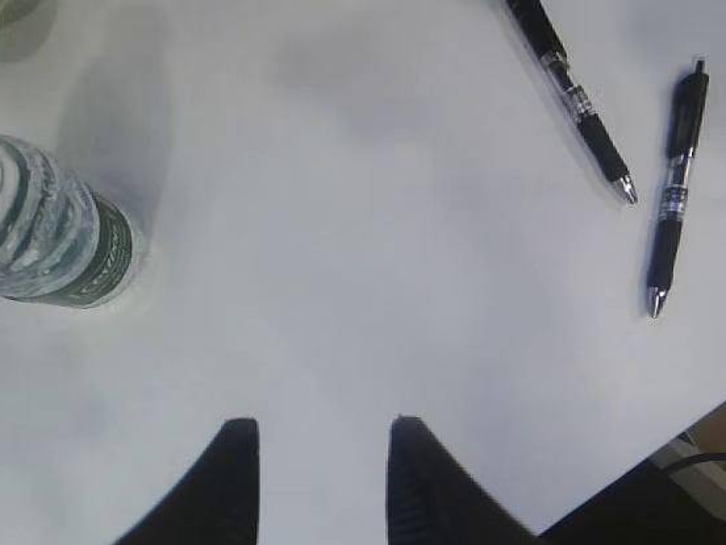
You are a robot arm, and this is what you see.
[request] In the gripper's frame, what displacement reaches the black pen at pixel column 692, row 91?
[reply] right by 208 millimetres, up by 47 millimetres and forward by 281 millimetres
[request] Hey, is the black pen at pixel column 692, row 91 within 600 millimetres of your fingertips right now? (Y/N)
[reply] Y
